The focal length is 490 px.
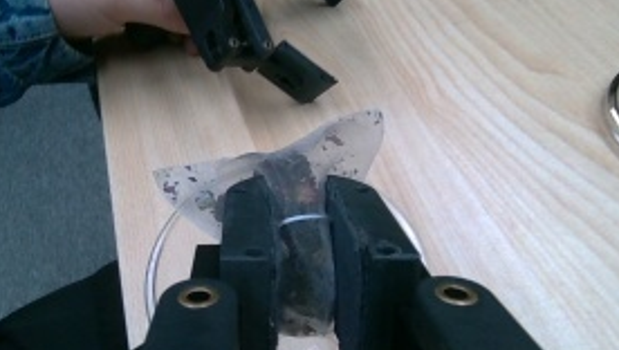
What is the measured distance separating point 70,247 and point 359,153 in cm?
104.1

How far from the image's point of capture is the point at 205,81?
0.304 meters

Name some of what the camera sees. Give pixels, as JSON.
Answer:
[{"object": "small clear pouch", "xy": [290, 216]}]

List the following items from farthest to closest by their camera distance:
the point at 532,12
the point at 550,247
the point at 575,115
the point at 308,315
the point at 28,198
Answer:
the point at 28,198, the point at 532,12, the point at 575,115, the point at 550,247, the point at 308,315

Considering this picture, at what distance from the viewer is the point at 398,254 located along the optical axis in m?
0.079

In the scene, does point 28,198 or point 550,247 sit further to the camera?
point 28,198

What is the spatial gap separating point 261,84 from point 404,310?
23.9 cm

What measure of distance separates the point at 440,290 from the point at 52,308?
0.321m

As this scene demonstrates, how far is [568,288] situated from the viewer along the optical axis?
0.211 m

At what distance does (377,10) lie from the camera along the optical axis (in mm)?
335

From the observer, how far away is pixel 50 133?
48.30 inches

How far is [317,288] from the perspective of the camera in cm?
9.7

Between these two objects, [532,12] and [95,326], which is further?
[532,12]

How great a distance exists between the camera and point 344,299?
89mm

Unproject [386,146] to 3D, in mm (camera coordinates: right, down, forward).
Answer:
(40, -15, 263)

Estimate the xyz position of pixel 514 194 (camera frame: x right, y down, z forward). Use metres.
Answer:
(0.095, 0.009, 0.241)

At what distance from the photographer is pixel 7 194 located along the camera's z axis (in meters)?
1.108
